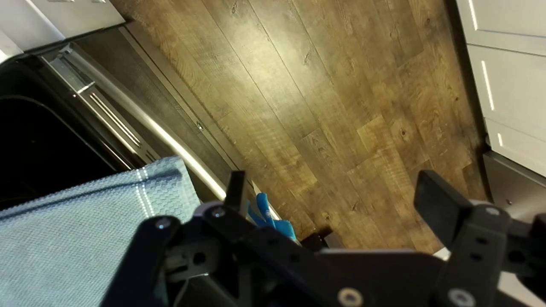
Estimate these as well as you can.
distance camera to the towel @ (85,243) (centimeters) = 47
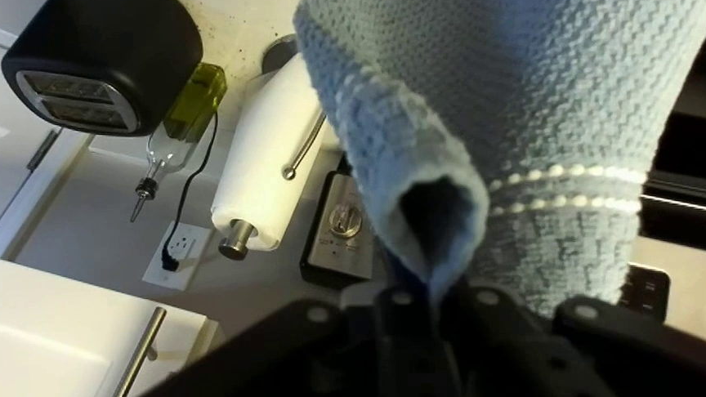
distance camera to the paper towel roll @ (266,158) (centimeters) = 80
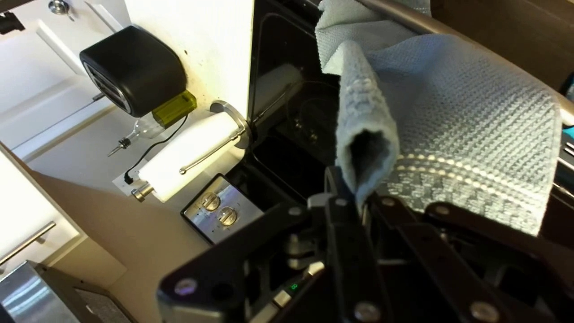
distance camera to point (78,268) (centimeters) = 71
